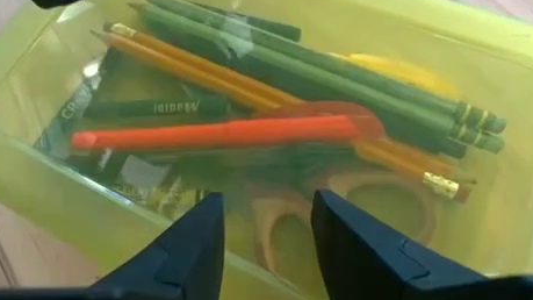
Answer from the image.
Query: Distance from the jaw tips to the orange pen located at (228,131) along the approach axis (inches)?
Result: Approximately 2.7 in.
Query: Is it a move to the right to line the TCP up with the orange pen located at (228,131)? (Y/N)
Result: N.
